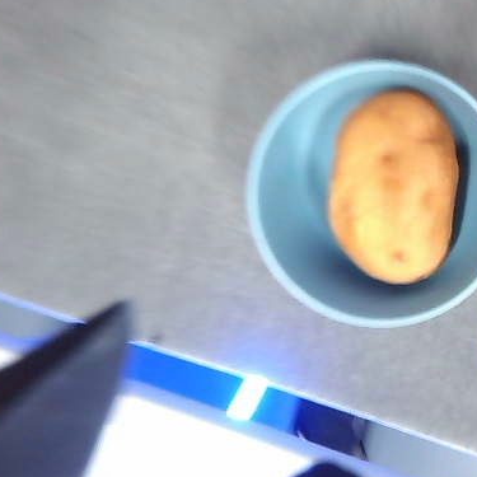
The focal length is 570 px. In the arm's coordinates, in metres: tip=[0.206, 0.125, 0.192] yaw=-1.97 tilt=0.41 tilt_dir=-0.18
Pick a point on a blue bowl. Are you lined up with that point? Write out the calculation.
Blue bowl: pixel (291, 158)
Going straight down, the gripper lands at: (344, 262)
Error right in the picture ≈ -0.027 m
Error up in the picture ≈ 0.053 m
Picture right, in the arm's axes = (cos(yaw), sin(yaw)) = (cos(-1.97), sin(-1.97)) = (-0.389, -0.921)
Picture up, in the arm's axes = (-sin(yaw), cos(yaw)) = (0.921, -0.389)
Move = error right × picture right + error up × picture up = -0.027 × (-0.389, -0.921) + 0.053 × (0.921, -0.389) = (0.059, 0.004) m
Target = tip + move = (0.206, 0.125) + (0.059, 0.004) = (0.265, 0.129) m
Distance to move = √(0.059² + 0.004²) = 0.059 m
Lined up (within 0.02 m)? 0.059 ≥ 0.02, so no
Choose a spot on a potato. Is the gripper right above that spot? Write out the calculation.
Potato: pixel (393, 183)
Going straight down, the gripper lands at: (344, 262)
Error right in the picture ≈ 0.024 m
Error up in the picture ≈ 0.039 m
Picture right, in the arm's axes = (cos(yaw), sin(yaw)) = (cos(-1.97), sin(-1.97)) = (-0.389, -0.921)
Picture up, in the arm's axes = (-sin(yaw), cos(yaw)) = (0.921, -0.389)
Move = error right × picture right + error up × picture up = 0.024 × (-0.389, -0.921) + 0.039 × (0.921, -0.389) = (0.027, -0.037) m
Target = tip + move = (0.206, 0.125) + (0.027, -0.037) = (0.233, 0.088) m
Distance to move = √(0.027² + (-0.037)²) = 0.046 m
Lined up (within 0.02 m)? 0.046 ≥ 0.02, so no
